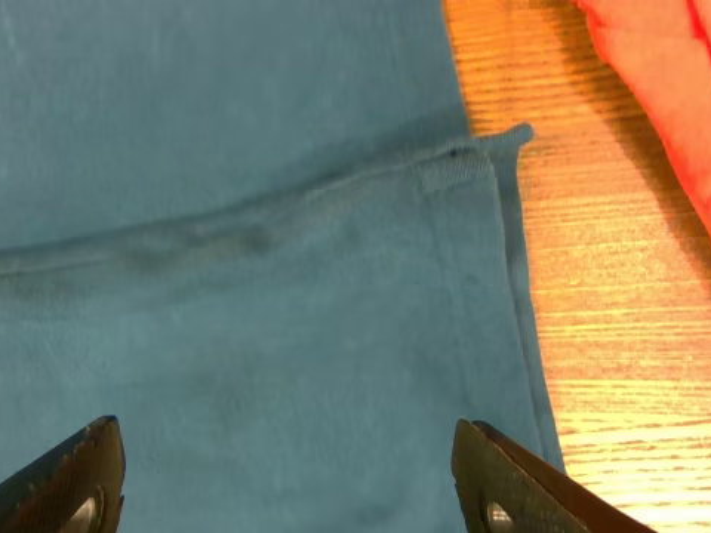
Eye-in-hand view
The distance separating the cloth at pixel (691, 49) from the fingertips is 18 centimeters.
